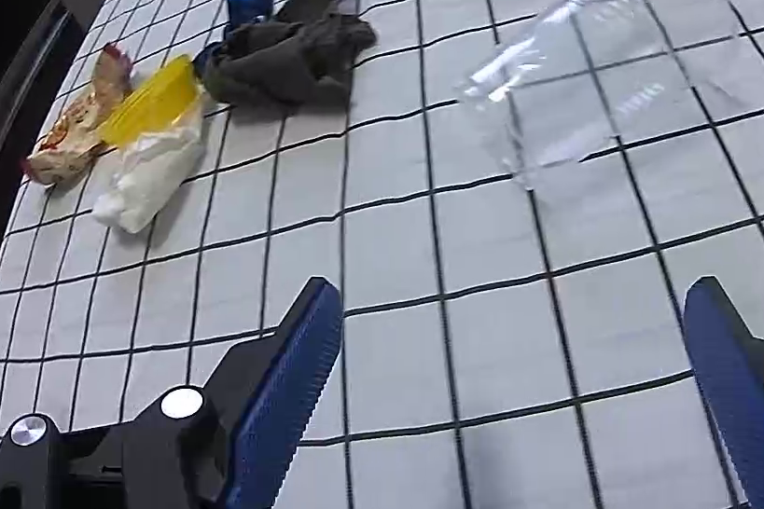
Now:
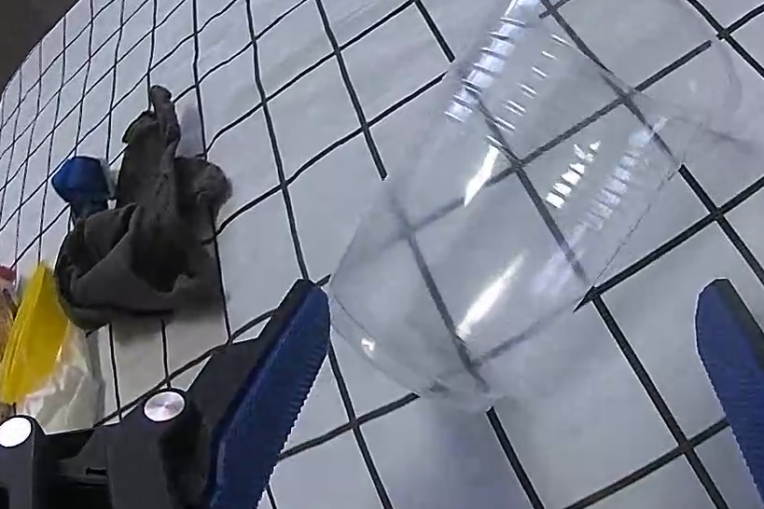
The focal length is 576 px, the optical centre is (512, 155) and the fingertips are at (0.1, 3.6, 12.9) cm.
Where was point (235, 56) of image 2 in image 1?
out of view
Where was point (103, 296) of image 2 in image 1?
[256, 75]
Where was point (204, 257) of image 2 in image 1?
[344, 75]
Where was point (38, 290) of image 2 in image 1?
[176, 71]
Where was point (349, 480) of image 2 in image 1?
[413, 232]
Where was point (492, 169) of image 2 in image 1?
[574, 67]
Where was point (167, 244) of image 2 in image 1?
[318, 58]
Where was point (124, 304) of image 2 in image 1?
[268, 86]
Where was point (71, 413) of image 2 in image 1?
[175, 159]
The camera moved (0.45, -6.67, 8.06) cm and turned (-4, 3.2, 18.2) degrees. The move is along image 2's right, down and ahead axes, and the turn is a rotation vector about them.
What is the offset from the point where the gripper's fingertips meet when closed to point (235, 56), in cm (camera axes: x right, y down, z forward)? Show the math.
Same point in image 1: out of view, so can't triangulate
Estimated depth ~ 25.8 cm
Right of the camera ~ -13.7 cm
Down from the camera ~ -4.9 cm
From the fingertips = (right, down, depth) - fingertips = (-13.7, -4.9, 25.8) - (0.1, 3.6, 12.9) = (-13.8, -8.5, 12.9) cm
Between the fingers? no
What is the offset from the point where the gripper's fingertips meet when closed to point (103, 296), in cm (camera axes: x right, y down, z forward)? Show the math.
Same point in image 1: (256, 75)
Lens distortion: too large to triangulate
Estimated depth ~ 17.2 cm
Right of the camera ~ -15.5 cm
Down from the camera ~ 5.3 cm
From the fingertips = (right, down, depth) - fingertips = (-15.5, 5.3, 17.2) - (0.1, 3.6, 12.9) = (-15.6, 1.7, 4.3) cm
Between the fingers? no
